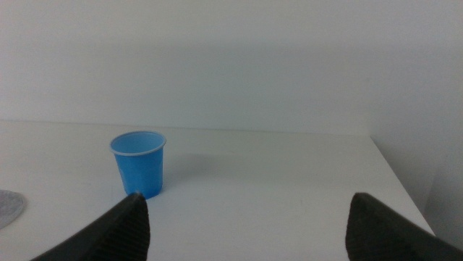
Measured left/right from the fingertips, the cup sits 122 mm left.
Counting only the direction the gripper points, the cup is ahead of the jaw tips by 271 mm.
